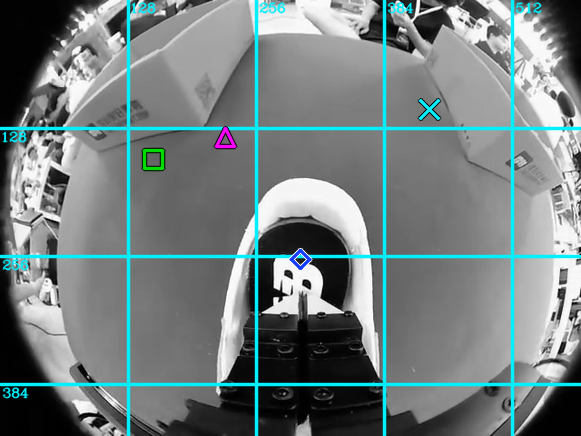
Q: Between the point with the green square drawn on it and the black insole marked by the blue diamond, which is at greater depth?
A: The point with the green square drawn on it is deeper.
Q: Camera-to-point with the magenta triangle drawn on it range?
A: Depth: 0.216 m.
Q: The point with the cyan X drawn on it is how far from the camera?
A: Looks like 0.235 m.
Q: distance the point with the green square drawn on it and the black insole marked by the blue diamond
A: 0.276 m
